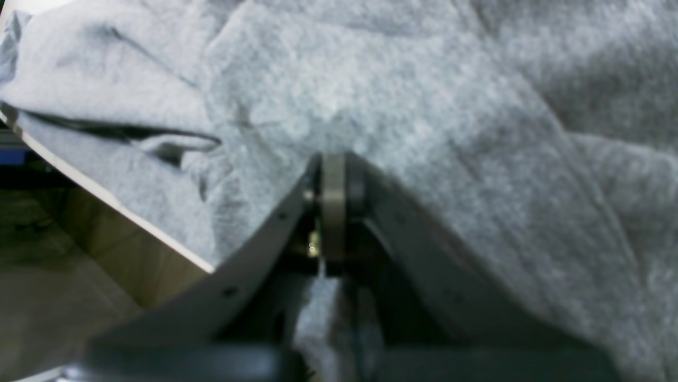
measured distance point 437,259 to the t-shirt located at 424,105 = 67 mm
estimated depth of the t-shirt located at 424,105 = 113 mm
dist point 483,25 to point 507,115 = 37 mm
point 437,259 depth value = 69 mm
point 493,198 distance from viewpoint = 110 mm
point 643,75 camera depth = 91 mm
